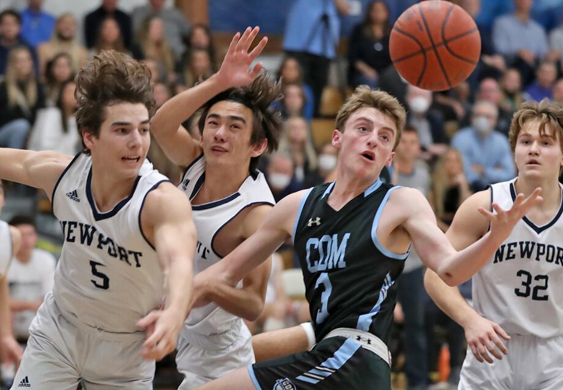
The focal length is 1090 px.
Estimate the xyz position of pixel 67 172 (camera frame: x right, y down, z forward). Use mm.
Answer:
(-901, -95, 4606)

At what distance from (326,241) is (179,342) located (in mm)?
1391

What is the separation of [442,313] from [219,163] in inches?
252

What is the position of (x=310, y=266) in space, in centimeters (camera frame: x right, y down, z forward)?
(12, 28, 432)

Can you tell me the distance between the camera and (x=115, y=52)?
4741 millimetres

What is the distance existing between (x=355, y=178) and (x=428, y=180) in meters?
6.68

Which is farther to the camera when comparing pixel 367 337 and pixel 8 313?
pixel 8 313

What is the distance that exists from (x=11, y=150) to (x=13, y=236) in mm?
2781

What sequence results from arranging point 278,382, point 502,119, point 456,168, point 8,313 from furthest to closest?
point 502,119 → point 456,168 → point 8,313 → point 278,382

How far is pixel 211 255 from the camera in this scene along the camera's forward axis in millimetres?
5144

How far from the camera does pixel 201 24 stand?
12751mm

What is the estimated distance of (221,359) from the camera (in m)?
5.25

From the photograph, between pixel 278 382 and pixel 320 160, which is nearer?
pixel 278 382

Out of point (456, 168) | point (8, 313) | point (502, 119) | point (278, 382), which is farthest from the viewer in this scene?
point (502, 119)

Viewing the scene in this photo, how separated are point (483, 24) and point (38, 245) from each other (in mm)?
7931

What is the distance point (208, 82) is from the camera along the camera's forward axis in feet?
16.2

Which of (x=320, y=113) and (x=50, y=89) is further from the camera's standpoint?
(x=320, y=113)

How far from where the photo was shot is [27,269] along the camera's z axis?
10092 millimetres

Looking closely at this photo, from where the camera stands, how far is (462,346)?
1096 cm

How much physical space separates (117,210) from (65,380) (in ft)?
2.62

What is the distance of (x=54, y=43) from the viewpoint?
1203cm

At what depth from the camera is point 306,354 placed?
13.6ft

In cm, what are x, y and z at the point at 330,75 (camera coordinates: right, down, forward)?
(61, -150, 1365)
